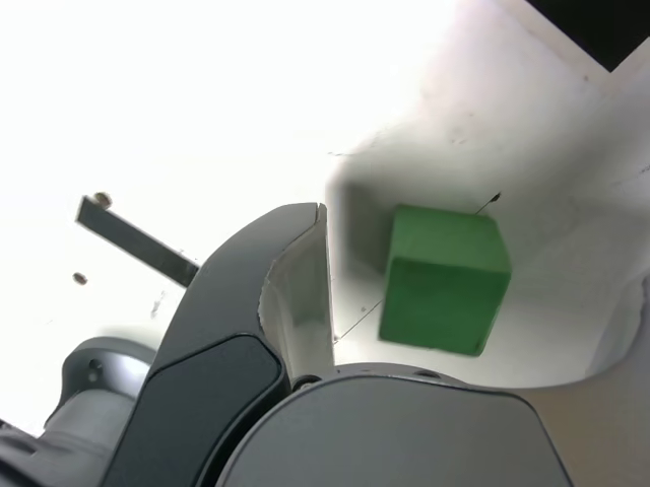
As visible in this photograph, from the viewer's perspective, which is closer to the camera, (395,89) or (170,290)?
(395,89)

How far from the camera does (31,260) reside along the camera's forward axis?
0.231 metres

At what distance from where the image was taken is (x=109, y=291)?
0.232 metres

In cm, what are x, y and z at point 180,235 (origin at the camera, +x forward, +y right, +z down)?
(19.8, -7.1, -0.4)

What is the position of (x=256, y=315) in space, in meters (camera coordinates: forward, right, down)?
(0.077, -0.013, 0.014)

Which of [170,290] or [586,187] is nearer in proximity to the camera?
[586,187]

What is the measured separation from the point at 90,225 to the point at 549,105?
21.6 cm

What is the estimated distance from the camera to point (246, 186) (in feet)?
0.574

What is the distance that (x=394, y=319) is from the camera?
14.5 cm

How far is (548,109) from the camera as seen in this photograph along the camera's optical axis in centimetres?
13.4

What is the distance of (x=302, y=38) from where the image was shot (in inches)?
5.46

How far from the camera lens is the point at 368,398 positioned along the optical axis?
0.191 ft

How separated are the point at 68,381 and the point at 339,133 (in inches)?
9.60

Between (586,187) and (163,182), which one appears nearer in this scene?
(586,187)

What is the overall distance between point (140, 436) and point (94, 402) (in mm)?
220

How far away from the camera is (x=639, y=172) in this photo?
13.9 centimetres

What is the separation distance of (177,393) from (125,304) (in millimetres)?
193

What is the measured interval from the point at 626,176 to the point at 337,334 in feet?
0.467

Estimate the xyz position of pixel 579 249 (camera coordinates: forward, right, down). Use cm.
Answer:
(15.8, 10.4, 0.2)

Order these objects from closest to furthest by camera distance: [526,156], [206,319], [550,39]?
[206,319], [550,39], [526,156]

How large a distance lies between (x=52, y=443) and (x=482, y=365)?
0.235 m

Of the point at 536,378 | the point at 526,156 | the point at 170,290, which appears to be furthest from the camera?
the point at 170,290

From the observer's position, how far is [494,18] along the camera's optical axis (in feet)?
0.408
